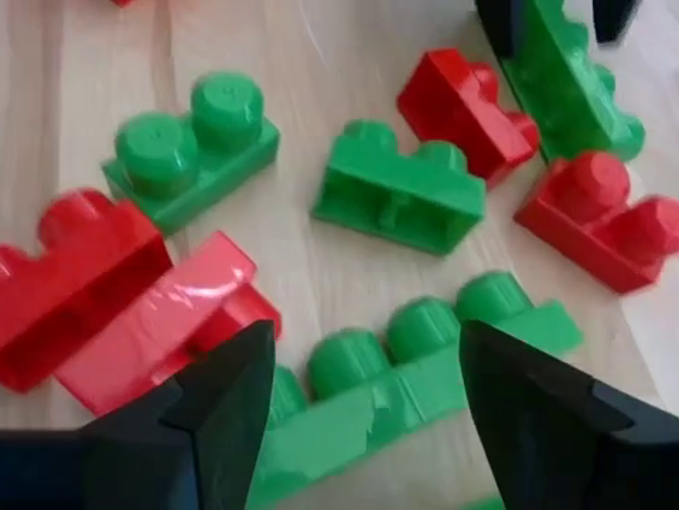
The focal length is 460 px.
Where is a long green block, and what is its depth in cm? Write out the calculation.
Location: (385, 394)
Edge pixels: (370, 331), (419, 429)
Size in the image = √((419 - 370)² + (429 - 331)²) = 110 px
Real size ≈ 3.5 cm
Distance = focal length · real size / size in the image = 460 · 3.5 / 110 = 14.6 cm
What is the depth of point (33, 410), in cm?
14.8
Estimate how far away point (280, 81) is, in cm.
22.1
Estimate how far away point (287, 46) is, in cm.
23.1
